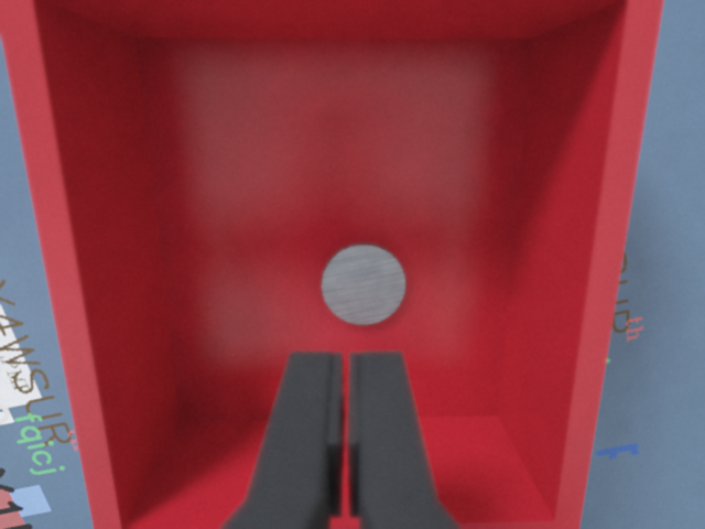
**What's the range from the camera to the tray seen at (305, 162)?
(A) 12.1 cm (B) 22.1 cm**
(A) 12.1 cm

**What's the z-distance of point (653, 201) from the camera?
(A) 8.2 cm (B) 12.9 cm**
(B) 12.9 cm

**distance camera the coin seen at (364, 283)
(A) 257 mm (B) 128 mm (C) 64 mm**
(B) 128 mm

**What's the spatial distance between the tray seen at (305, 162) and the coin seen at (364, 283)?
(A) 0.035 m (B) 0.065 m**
(A) 0.035 m

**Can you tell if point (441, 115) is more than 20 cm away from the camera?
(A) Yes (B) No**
(B) No

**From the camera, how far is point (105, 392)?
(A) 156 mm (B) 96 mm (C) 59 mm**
(B) 96 mm

